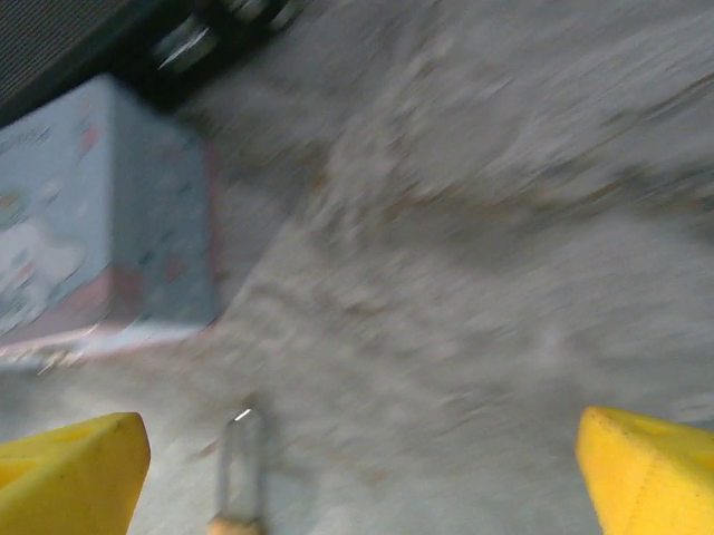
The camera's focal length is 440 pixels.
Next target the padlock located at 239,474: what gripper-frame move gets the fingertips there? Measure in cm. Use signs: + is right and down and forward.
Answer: -6.5, 12.7, 9.0
